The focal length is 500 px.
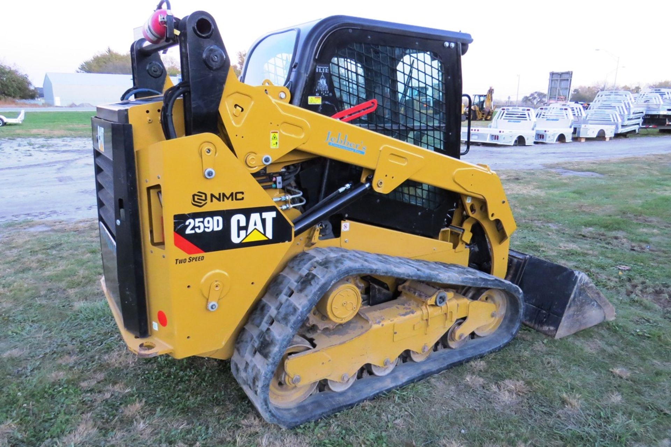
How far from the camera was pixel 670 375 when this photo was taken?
12.1 ft

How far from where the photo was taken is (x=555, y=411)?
3.29m

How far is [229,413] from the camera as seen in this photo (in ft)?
10.4

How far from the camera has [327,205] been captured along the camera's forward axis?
3211mm

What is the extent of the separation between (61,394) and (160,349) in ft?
3.52

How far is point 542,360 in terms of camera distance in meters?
3.90

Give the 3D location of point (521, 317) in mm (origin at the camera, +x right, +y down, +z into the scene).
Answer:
(1532, 777, 4113)

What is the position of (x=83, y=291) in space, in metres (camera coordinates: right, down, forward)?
(-2.53, 0.69, 5.02)

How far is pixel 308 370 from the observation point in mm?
3102

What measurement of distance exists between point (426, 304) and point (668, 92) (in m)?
31.2

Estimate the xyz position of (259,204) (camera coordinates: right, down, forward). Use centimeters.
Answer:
(-44, -11, 286)

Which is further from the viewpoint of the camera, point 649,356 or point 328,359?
point 649,356

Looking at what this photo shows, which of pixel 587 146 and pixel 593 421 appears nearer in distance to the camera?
pixel 593 421

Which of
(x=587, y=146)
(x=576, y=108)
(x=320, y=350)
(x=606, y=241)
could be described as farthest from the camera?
(x=576, y=108)

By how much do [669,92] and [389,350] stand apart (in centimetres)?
3161

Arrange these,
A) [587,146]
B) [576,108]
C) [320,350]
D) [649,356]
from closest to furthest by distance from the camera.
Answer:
[320,350], [649,356], [587,146], [576,108]

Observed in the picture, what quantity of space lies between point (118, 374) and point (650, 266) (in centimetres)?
574

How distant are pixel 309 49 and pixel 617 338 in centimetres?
347

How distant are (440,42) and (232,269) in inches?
89.4

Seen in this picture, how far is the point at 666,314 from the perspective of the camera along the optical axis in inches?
183

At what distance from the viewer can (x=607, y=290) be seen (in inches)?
205

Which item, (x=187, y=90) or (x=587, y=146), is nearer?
(x=187, y=90)

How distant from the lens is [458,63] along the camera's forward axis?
3.83 m
